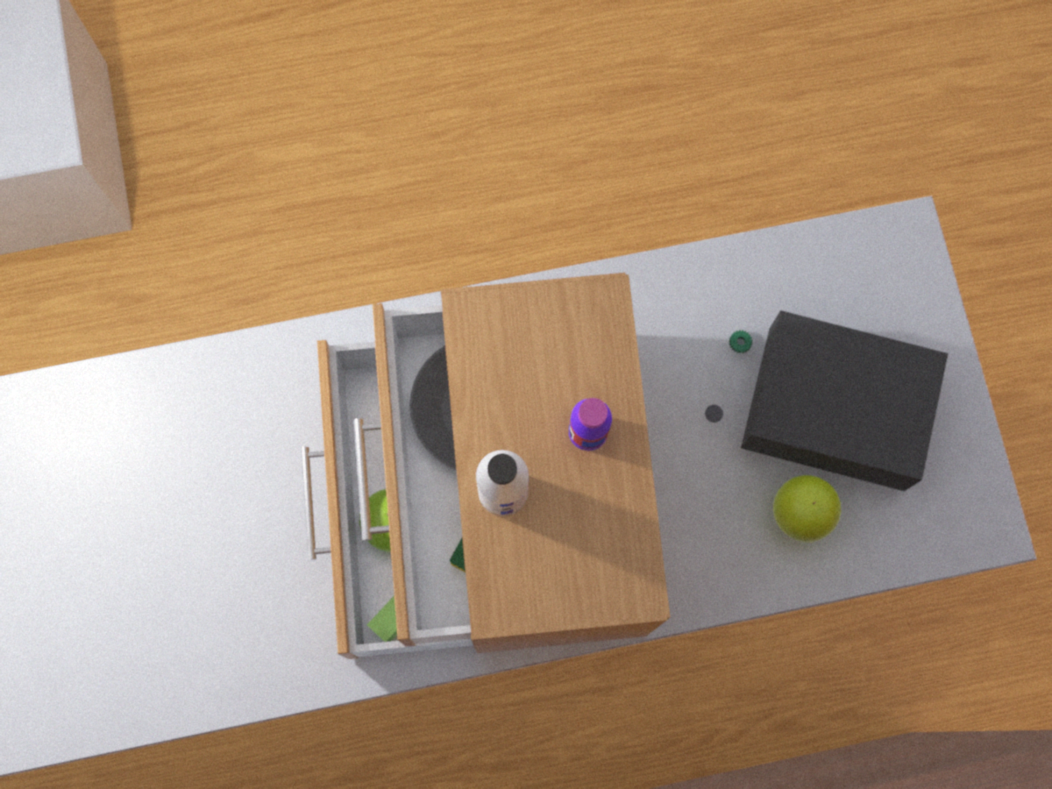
Question: the depth at the spot at (440, 501)?
A. 1.21 metres
B. 1.70 metres
Answer: B. 1.70 metres

Question: the depth at the bottle at (502, 483)?
A. 2.55 metres
B. 4.50 metres
C. 1.44 metres
Answer: C. 1.44 metres

Question: the depth at the spot at (856, 456)?
A. 3.82 metres
B. 1.77 metres
Answer: B. 1.77 metres

Question: the depth at the box at (845, 401)?
A. 1.79 metres
B. 2.57 metres
Answer: A. 1.79 metres

Question: the depth at the spot at (748, 235)?
A. 1.11 metres
B. 1.93 metres
Answer: B. 1.93 metres

Question: the depth at the spot at (770, 596)?
A. 1.81 metres
B. 3.49 metres
C. 6.71 metres
D. 12.90 metres
Answer: A. 1.81 metres

